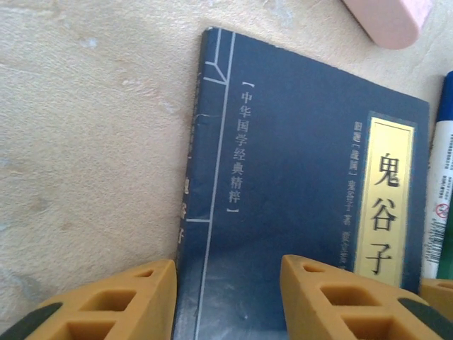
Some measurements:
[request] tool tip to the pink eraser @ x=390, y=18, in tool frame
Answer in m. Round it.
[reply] It's 0.08 metres right, 0.08 metres up and 0.08 metres forward.
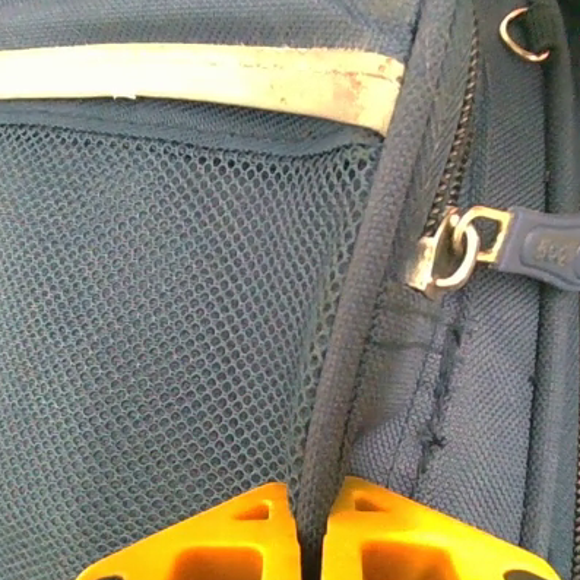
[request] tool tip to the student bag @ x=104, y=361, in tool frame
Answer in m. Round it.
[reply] It's 0.04 metres left, 0.02 metres up and 0.02 metres forward.
